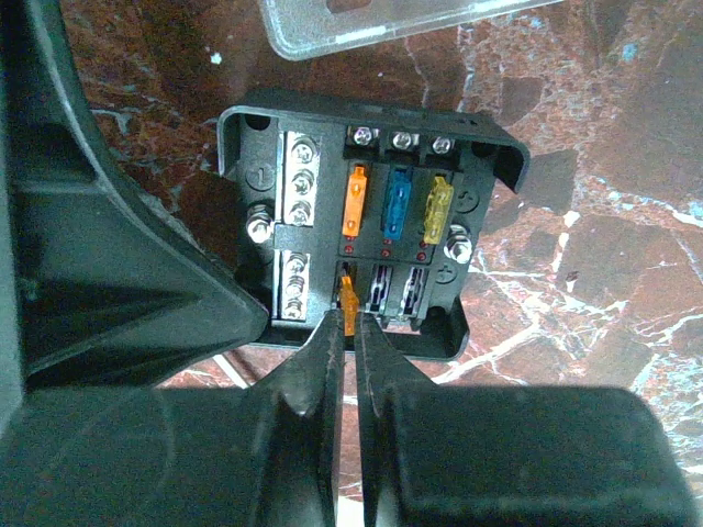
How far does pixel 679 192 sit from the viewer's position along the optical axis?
162mm

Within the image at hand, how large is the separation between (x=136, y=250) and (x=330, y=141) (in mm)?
60

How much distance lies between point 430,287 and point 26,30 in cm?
12.3

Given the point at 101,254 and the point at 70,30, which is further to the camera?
the point at 70,30

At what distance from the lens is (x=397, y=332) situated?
167 mm

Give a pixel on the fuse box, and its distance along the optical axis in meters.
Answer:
[330,143], 0.125 meters

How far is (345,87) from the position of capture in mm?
140

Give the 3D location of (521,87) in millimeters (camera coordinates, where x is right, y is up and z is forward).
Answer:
(55, 59, 141)

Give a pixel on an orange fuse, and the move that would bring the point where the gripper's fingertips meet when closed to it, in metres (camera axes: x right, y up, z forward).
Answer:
(348,296), offset (0.004, 0.008, -0.002)

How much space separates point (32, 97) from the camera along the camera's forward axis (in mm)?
77

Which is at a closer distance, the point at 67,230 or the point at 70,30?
the point at 67,230

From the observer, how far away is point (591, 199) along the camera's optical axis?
163 millimetres

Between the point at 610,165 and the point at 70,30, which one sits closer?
the point at 70,30

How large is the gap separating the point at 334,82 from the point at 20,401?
0.391 ft

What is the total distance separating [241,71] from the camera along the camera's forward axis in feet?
0.452

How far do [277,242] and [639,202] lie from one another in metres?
0.138

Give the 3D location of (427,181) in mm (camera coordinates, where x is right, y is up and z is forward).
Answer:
(22, 26, 132)

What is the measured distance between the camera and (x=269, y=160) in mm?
136

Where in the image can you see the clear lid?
(374, 22)

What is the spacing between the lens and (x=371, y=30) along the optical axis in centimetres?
11.4
